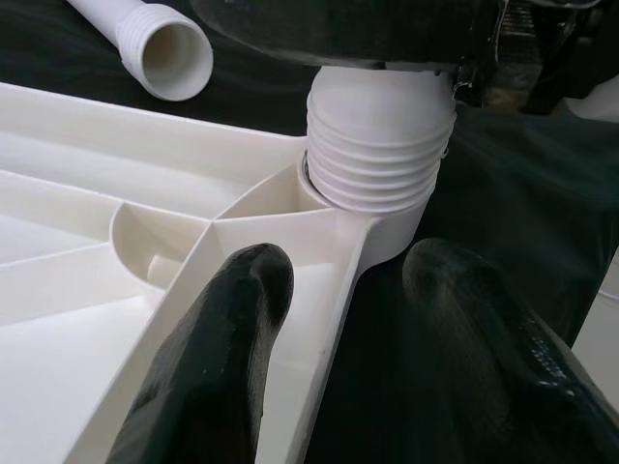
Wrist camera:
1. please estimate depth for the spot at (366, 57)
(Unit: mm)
87 mm
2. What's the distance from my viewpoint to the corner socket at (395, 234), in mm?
159 mm
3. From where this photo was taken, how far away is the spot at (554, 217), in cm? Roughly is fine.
18 cm
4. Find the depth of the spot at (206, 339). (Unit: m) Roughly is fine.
0.06 m
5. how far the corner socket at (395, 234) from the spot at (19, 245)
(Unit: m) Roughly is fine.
0.16 m
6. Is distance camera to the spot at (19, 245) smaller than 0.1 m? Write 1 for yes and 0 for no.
0
